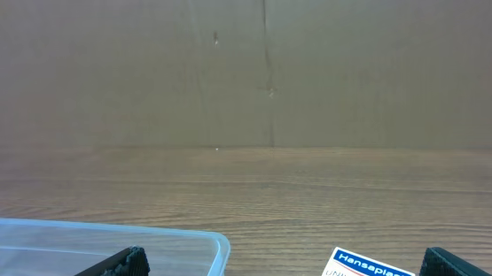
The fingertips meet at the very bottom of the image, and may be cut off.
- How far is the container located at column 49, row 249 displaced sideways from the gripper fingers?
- Estimate: 22.5 centimetres left.
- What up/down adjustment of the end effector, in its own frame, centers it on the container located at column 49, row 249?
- Shift 12.4 centimetres down.
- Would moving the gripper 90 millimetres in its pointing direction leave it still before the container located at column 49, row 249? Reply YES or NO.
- YES
